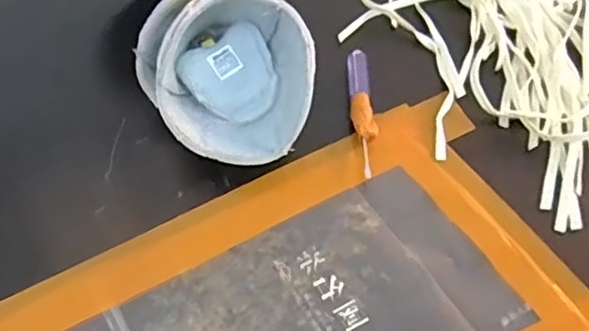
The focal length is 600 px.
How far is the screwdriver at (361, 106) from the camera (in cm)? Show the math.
Edge pixels: (352, 51), (371, 177)
Real span parallel to the image plane ≈ 9.6 cm
Apparent span = √((371 − 352)² + (177 − 51)²) = 127 px
Depth = focal length × real span / apparent span = 600 × 9.6 / 127 = 45.4 cm
